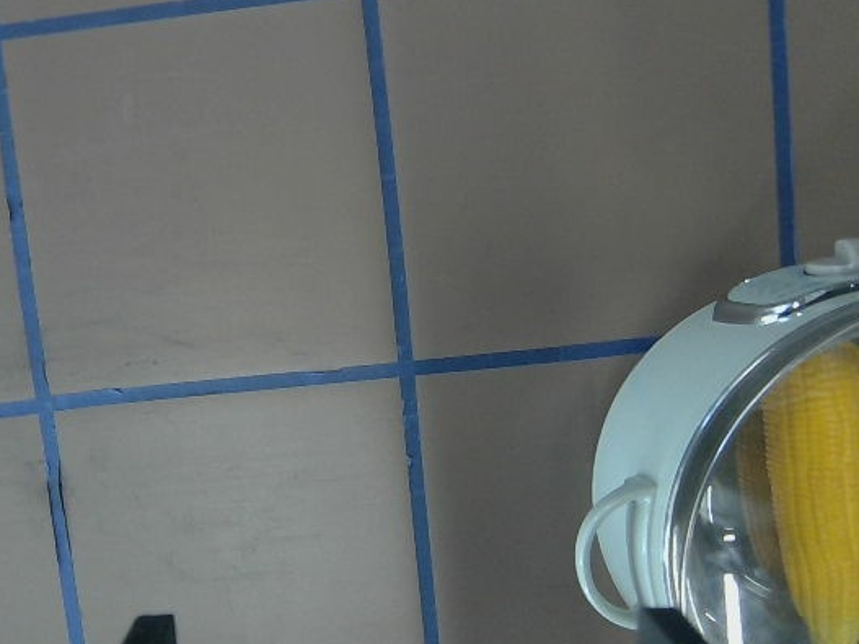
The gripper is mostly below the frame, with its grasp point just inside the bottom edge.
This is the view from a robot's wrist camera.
Operator: State whether the corn at pixel (810,411) appears left or right of the gripper.
Robot: Right
Operator: Moving forward 10cm along where it's aimed, does the hand stay short of the corn at pixel (810,411)? Reply YES or NO.
Robot: YES
